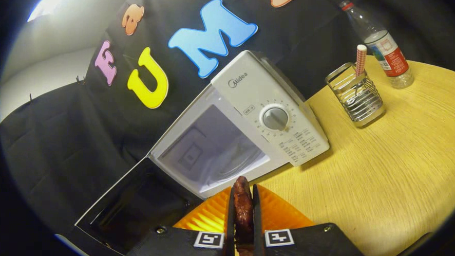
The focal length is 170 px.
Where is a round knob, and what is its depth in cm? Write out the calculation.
Pixel: (274, 117)
Edges: (262, 114), (287, 122)
Span in the image = sqrt((287 - 262)**2 + (122 - 114)**2) = 26 px
Physical span ~ 4.0 cm
Distance = focal length * physical span / span in the image = 170 * 4.0 / 26 = 26.2 cm
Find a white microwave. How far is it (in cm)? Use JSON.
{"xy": [247, 130], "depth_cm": 27.3}
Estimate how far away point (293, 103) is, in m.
0.24
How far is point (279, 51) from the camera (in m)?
0.58
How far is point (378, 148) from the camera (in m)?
0.18
